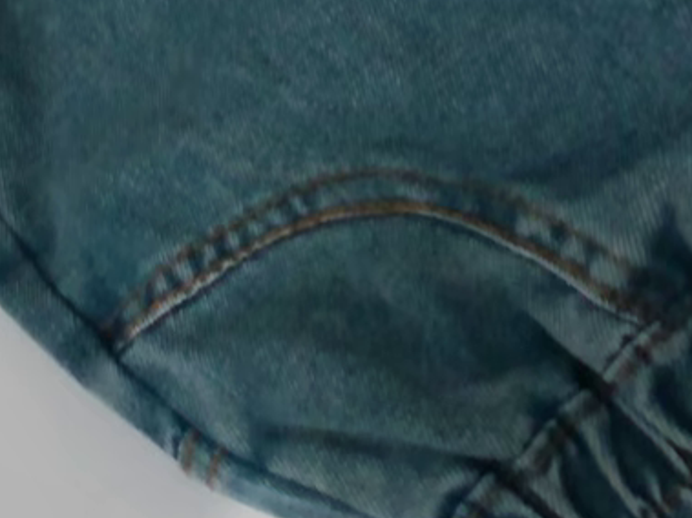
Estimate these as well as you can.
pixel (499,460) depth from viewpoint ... 20.9 centimetres.
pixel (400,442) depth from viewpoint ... 21.4 centimetres.
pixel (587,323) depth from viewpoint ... 20.7 centimetres.
